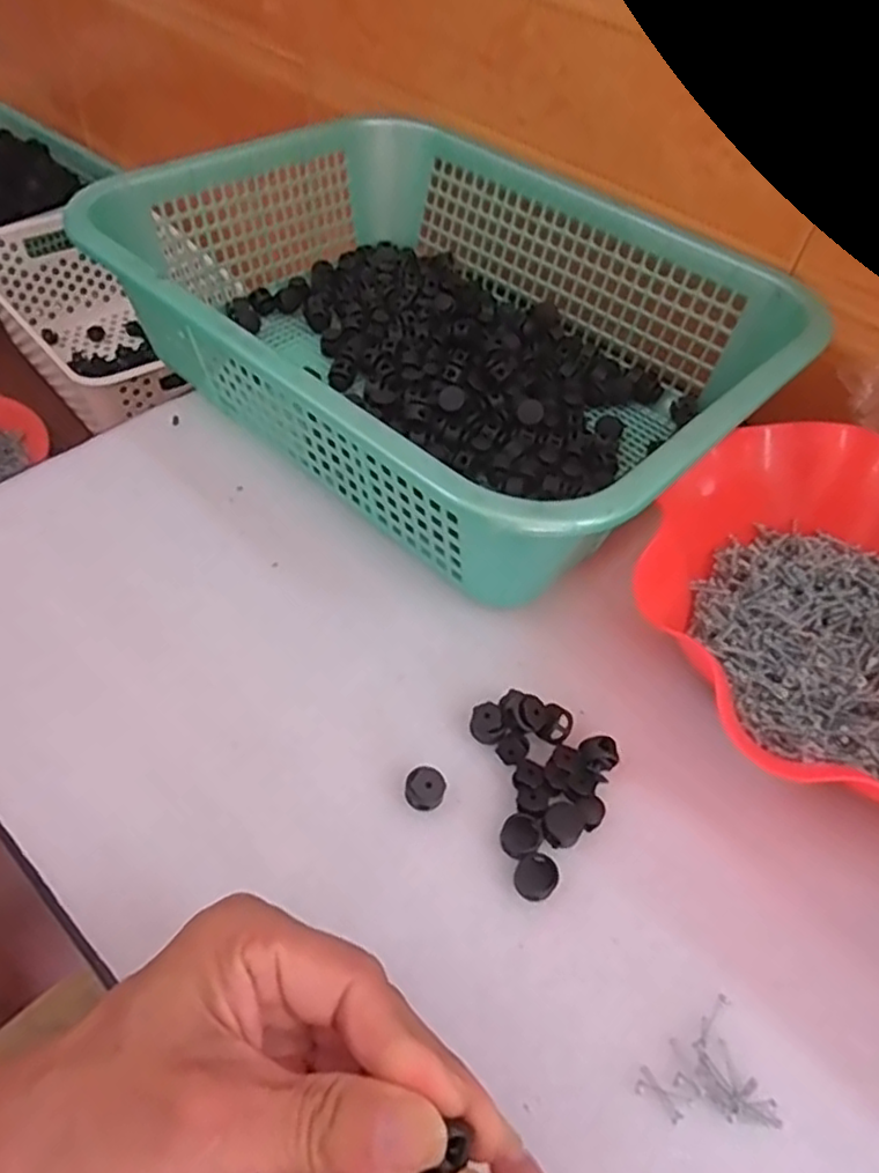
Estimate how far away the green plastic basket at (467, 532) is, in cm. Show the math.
Endpoints: (96, 181), (593, 553)
Real size ≈ 38.1 cm
Apparent size = √((593 − 96)² + (553 − 181)²) = 621 px
Focal length ≈ 740 px
Distance = focal length × real size / apparent size = 740 × 38.1 / 621 = 45.4 cm
